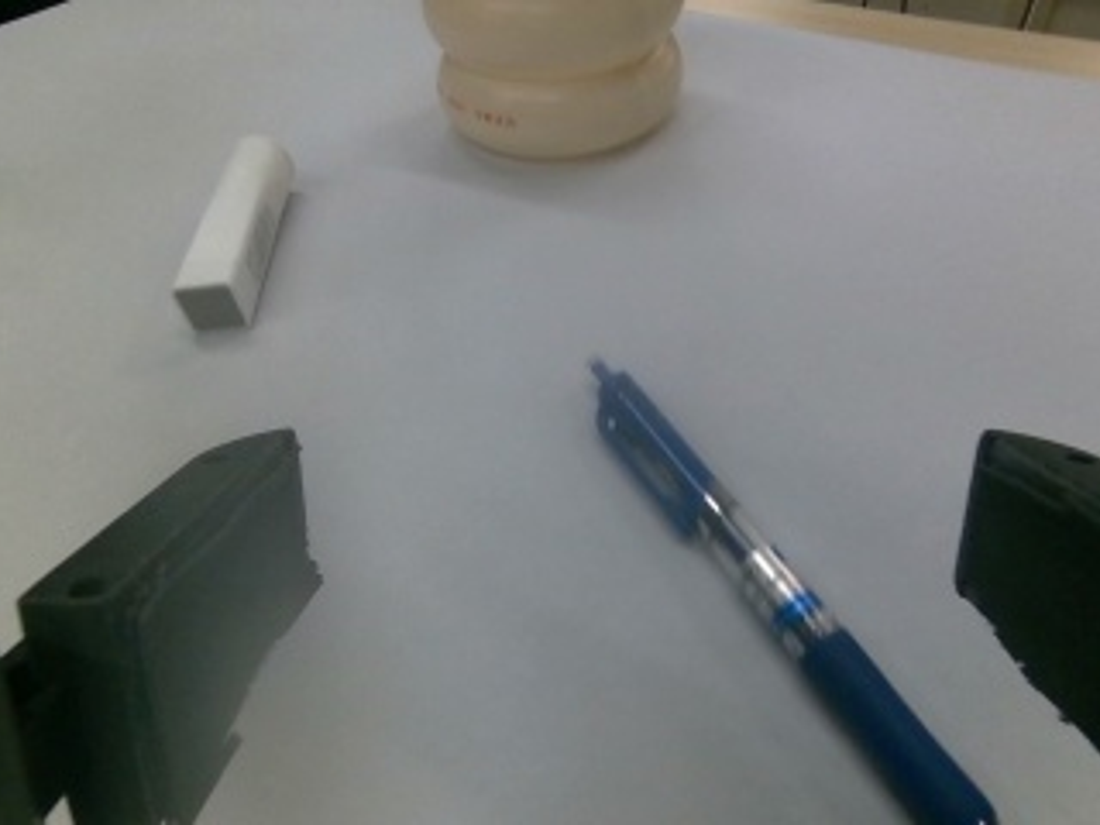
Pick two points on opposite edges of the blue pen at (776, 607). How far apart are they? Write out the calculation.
Real span ≈ 1.2 cm
Opposite edges: (760, 621), (802, 586)
Span in the image = √((802 − 760)² + (621 − 586)²) = 55 px
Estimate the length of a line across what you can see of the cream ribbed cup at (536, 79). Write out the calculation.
Real span ≈ 9.5 cm
Opposite edges: (438, 79), (678, 79)
Span in the image = 678 − 438 = 240 px
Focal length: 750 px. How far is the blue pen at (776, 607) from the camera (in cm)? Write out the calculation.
Distance = focal length × real span ÷ span in the image = 750 × 1.2 ÷ 55 = 16.4 cm
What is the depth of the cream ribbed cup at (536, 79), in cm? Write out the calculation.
Distance = focal length × real span ÷ span in the image = 750 × 9.5 ÷ 240 = 29.7 cm
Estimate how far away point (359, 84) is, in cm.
36.7
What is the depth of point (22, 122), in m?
0.366
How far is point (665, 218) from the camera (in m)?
0.267
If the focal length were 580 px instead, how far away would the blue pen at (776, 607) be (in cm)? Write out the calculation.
Distance = focal length × real span ÷ span in the image = 580 × 1.2 ÷ 55 = 12.7 cm
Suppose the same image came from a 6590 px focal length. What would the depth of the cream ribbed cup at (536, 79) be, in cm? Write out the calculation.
Distance = focal length × real span ÷ span in the image = 6590 × 9.5 ÷ 240 = 260.9 cm
